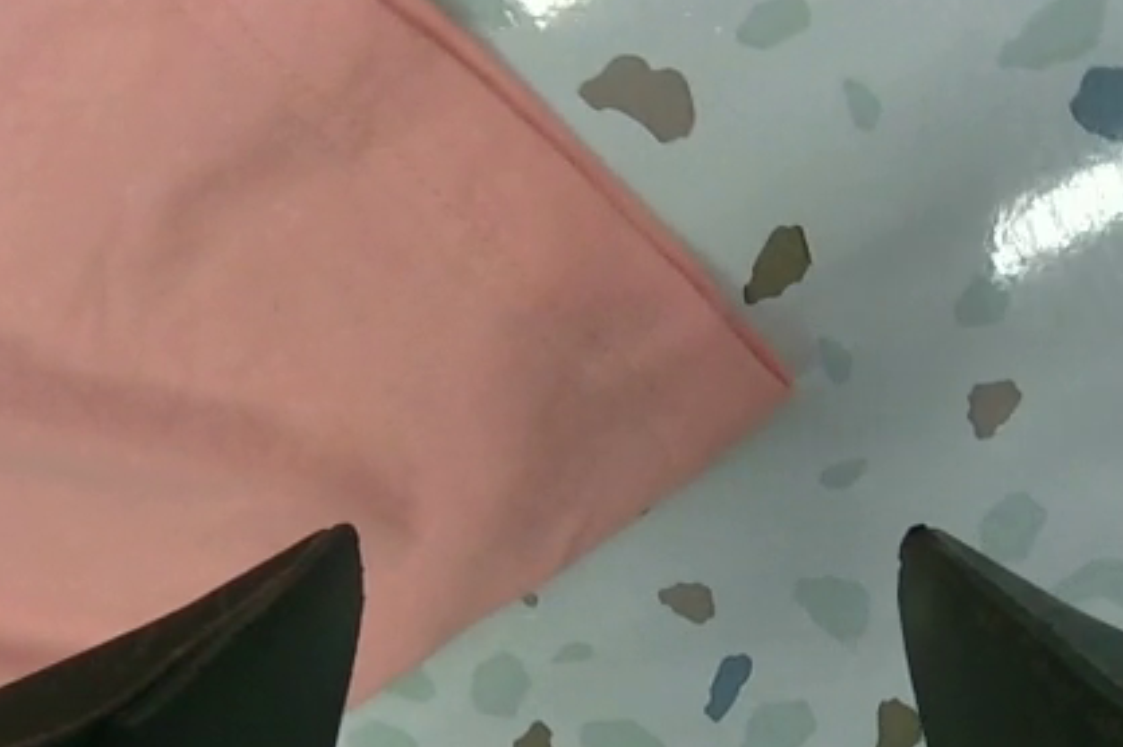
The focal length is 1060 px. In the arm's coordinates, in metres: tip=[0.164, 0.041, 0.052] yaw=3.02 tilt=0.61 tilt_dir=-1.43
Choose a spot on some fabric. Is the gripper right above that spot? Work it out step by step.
Fabric: pixel (178, 259)
Where the gripper would land: (678, 457)
Offset right in the image ≈ -0.094 m
Offset up in the image ≈ 0.035 m
Image right, in the arm's axes = (cos(yaw), sin(yaw)) = (cos(3.02), sin(3.02)) = (-0.993, 0.121)
Image up, in the arm's axes = (-sin(yaw), cos(yaw)) = (-0.121, -0.993)
Move = offset right · image right + offset up · image up = -0.094 · (-0.993, 0.121) + 0.035 · (-0.121, -0.993) = (0.089, -0.046) m
New position = tip + move = (0.164, 0.041) + (0.089, -0.046) = (0.253, -0.005) m
Length of the move = √(0.089² + (-0.046)²) = 0.100 m
Lined up (within 0.02 m)? 0.100 ≥ 0.02, so no
